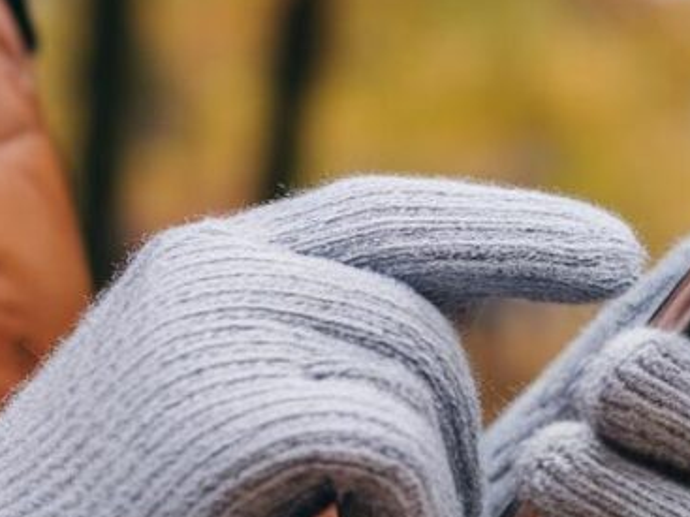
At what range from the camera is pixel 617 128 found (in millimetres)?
9454

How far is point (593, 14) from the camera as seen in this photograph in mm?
10092

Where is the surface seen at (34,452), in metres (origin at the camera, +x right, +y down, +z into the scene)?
(-0.16, 0.10, 0.96)

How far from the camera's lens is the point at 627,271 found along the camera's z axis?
991mm

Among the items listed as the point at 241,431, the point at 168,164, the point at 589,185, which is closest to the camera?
the point at 241,431

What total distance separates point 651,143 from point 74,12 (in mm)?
3652

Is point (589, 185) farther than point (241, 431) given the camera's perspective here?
Yes

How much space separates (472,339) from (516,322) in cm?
2315

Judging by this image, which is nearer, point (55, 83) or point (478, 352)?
point (478, 352)

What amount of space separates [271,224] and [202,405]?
138 millimetres

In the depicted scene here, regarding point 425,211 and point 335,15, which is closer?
point 425,211

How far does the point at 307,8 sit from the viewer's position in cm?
688

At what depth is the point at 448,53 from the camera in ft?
23.9

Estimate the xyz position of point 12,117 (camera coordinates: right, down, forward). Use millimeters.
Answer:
(-240, -102, 1370)

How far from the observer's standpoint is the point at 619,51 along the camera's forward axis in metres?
9.22

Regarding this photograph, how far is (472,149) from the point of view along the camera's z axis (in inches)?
411

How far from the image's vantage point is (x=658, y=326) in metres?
0.98

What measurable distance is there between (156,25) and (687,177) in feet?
11.5

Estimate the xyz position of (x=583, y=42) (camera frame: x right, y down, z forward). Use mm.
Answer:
(1138, -1037, 8508)

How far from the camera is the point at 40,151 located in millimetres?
1397

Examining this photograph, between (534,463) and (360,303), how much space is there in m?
0.13

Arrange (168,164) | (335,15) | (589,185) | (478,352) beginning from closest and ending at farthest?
(478,352) < (335,15) < (589,185) < (168,164)

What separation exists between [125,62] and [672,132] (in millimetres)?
5752
